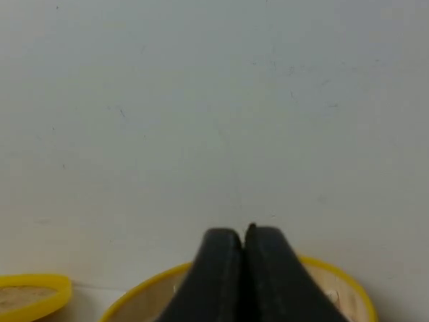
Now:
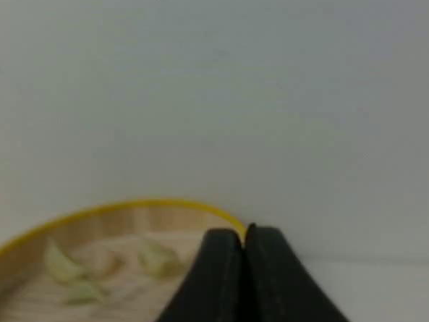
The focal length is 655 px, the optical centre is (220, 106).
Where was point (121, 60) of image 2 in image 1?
[244, 117]
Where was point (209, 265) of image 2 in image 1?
on the gripper
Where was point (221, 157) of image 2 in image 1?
[339, 214]
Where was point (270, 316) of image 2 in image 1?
on the gripper
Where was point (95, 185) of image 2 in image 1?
hidden
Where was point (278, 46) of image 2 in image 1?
[399, 108]
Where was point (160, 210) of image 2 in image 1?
hidden
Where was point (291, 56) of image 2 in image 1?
[413, 118]
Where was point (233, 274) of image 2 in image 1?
on the gripper
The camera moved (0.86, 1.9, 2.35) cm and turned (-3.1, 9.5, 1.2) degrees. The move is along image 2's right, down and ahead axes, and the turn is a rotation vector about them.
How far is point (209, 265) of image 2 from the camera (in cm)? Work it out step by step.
Match in image 1: it moves with the camera, so can't triangulate
Depth ≈ 9.9 cm
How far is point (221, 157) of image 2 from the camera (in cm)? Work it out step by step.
Match in image 1: (339, 214)
Lens distortion: small
Without the rotation = (339, 214) rotated by (3.1, -9.5, -1.2) degrees = (230, 175)
Parallax in y = 175 − 157 = 18 px
Pixels from centre = 175 − 106 = 69 px
Depth = (focal length × move down − pixels from centre × move ahead) ÷ parallax = (655 × 1.9 − 69 × 2.35) ÷ 18 = (1244.5 − 162.15) ÷ 18 = 1082.35 ÷ 18 = 60.1 cm
